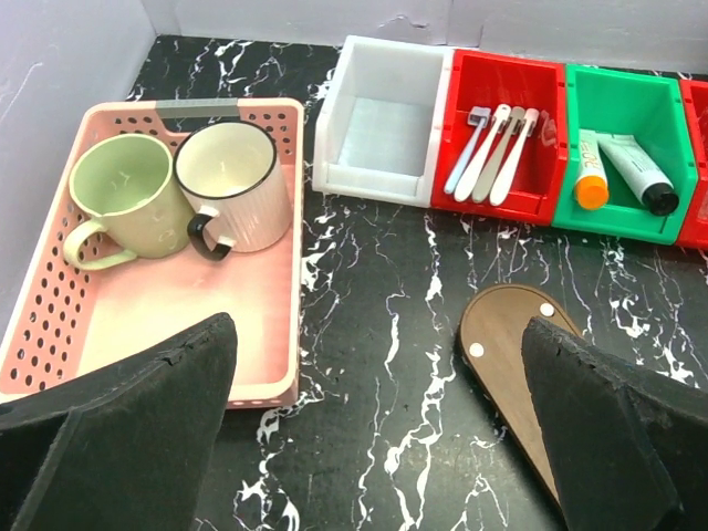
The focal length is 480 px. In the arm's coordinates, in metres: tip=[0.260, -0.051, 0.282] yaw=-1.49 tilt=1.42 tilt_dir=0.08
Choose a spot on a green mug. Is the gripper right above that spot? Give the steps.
Green mug: at (126, 193)
Where the gripper would land: (372, 467)
Offset right in the image ~ -0.239 m
Offset up in the image ~ 0.232 m
Image right, in the arm's axes = (cos(yaw), sin(yaw)) = (cos(-1.49), sin(-1.49)) = (0.081, -0.997)
Image up, in the arm's axes = (-sin(yaw), cos(yaw)) = (0.997, 0.081)
Move = offset right * image right + offset up * image up = -0.239 * (0.081, -0.997) + 0.232 * (0.997, 0.081) = (0.212, 0.257) m
New position = tip + move = (0.260, -0.051) + (0.212, 0.257) = (0.472, 0.206) m
Length of the move = sqrt(0.212**2 + 0.257**2) = 0.333 m
Lined up (within 0.02 m)? 0.333 >= 0.02, so no
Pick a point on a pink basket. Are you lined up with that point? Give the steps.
Pink basket: at (90, 318)
Where the gripper would land: (372, 467)
Offset right in the image ~ -0.258 m
Offset up in the image ~ 0.120 m
Image right, in the arm's axes = (cos(yaw), sin(yaw)) = (cos(-1.49), sin(-1.49)) = (0.081, -0.997)
Image up, in the arm's axes = (-sin(yaw), cos(yaw)) = (0.997, 0.081)
Move = offset right * image right + offset up * image up = -0.258 * (0.081, -0.997) + 0.120 * (0.997, 0.081) = (0.099, 0.267) m
New position = tip + move = (0.260, -0.051) + (0.099, 0.267) = (0.359, 0.216) m
Length of the move = sqrt(0.099**2 + 0.267**2) = 0.285 m
Lined up (within 0.02 m)? 0.285 >= 0.02, so no
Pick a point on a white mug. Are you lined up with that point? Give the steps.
White mug: at (227, 165)
Where the gripper would land: (372, 467)
Offset right in the image ~ -0.141 m
Offset up in the image ~ 0.250 m
Image right, in the arm's axes = (cos(yaw), sin(yaw)) = (cos(-1.49), sin(-1.49)) = (0.081, -0.997)
Image up, in the arm's axes = (-sin(yaw), cos(yaw)) = (0.997, 0.081)
Move = offset right * image right + offset up * image up = -0.141 * (0.081, -0.997) + 0.250 * (0.997, 0.081) = (0.238, 0.161) m
New position = tip + move = (0.260, -0.051) + (0.238, 0.161) = (0.498, 0.110) m
Length of the move = sqrt(0.238**2 + 0.161**2) = 0.287 m
Lined up (within 0.02 m)? 0.287 >= 0.02, so no
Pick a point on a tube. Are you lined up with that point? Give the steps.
Tube: at (651, 185)
Where the gripper would land: (372, 467)
Offset right in the image ~ 0.258 m
Offset up in the image ~ 0.241 m
Image right, in the arm's axes = (cos(yaw), sin(yaw)) = (cos(-1.49), sin(-1.49)) = (0.081, -0.997)
Image up, in the arm's axes = (-sin(yaw), cos(yaw)) = (0.997, 0.081)
Move = offset right * image right + offset up * image up = 0.258 * (0.081, -0.997) + 0.241 * (0.997, 0.081) = (0.261, -0.238) m
New position = tip + move = (0.260, -0.051) + (0.261, -0.238) = (0.521, -0.289) m
Length of the move = sqrt(0.261**2 + (-0.238)**2) = 0.353 m
Lined up (within 0.02 m)? 0.353 >= 0.02, so no
